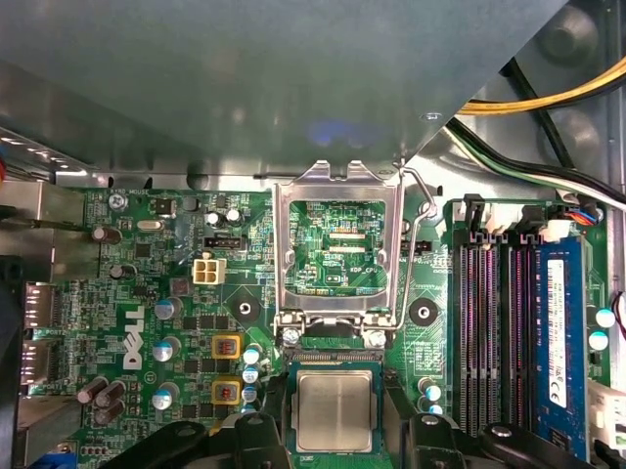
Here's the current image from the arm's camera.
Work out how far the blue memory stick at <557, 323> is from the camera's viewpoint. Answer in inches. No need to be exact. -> It's about 6 inches away.
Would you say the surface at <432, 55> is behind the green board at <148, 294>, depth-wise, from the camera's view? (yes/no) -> no
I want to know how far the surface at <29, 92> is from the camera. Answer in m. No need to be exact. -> About 0.09 meters.
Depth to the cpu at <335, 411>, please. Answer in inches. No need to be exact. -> Roughly 6 inches.
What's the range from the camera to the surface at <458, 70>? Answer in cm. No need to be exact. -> 8 centimeters.
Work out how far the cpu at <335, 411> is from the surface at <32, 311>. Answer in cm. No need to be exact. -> I get 13 centimeters.
